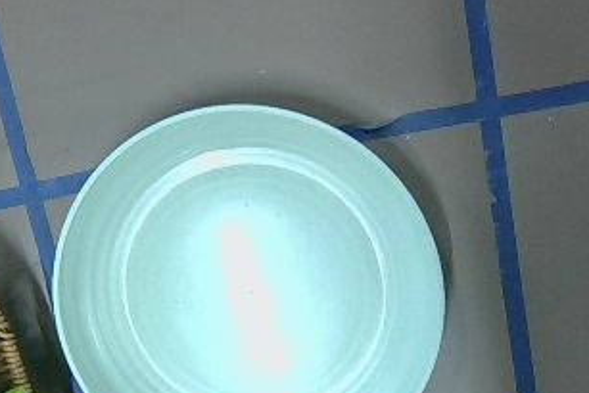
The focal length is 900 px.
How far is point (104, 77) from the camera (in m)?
0.45
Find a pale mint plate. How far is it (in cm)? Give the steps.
Location: (252, 296)
Opposite edges: (56, 264), (442, 328)
Span in the image = √((442 − 56)² + (328 − 264)²) = 391 px
Physical span ≈ 19.6 cm
Depth = focal length × physical span / span in the image = 900 × 19.6 / 391 = 45.1 cm
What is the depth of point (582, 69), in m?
0.42
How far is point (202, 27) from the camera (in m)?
0.44
